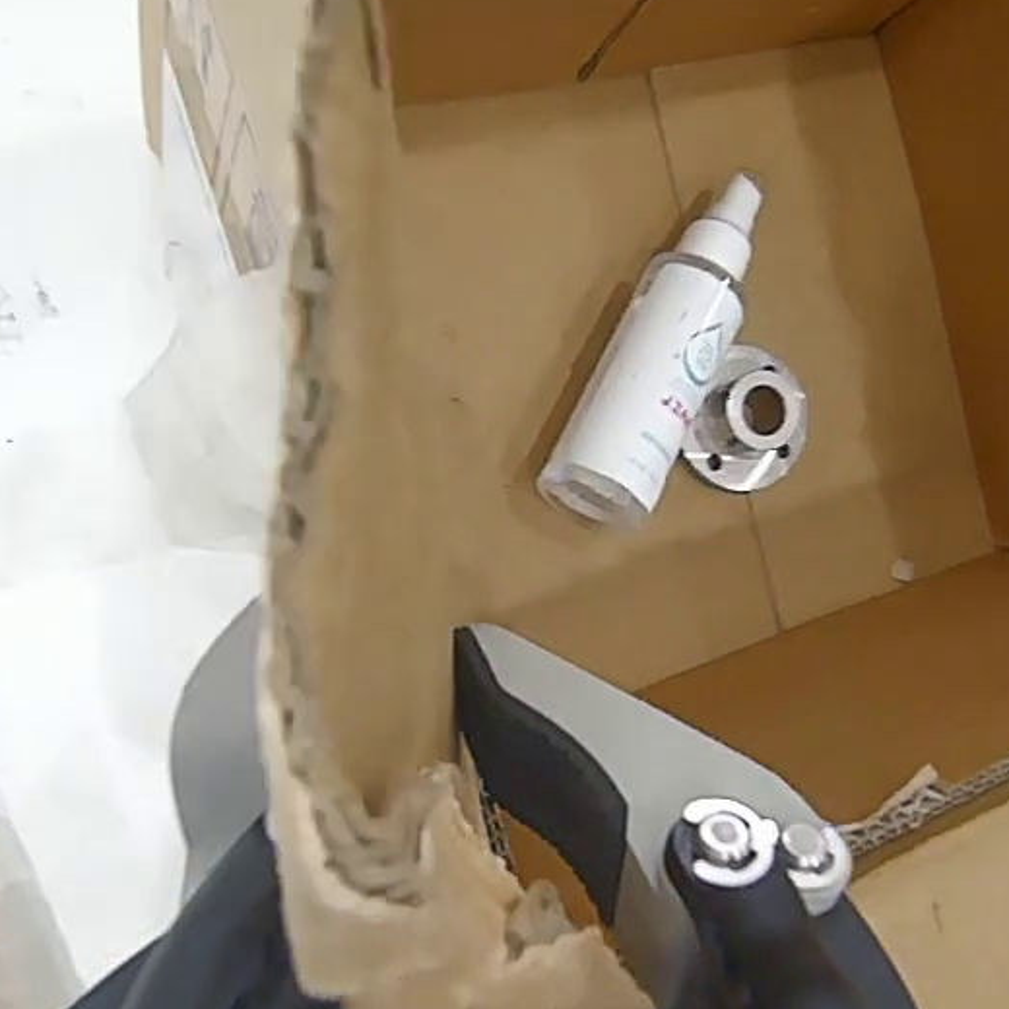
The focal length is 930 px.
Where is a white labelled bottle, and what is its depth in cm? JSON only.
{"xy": [618, 447], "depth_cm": 31.5}
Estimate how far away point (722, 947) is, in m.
0.09
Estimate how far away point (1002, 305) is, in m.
0.36
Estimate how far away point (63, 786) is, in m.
0.31
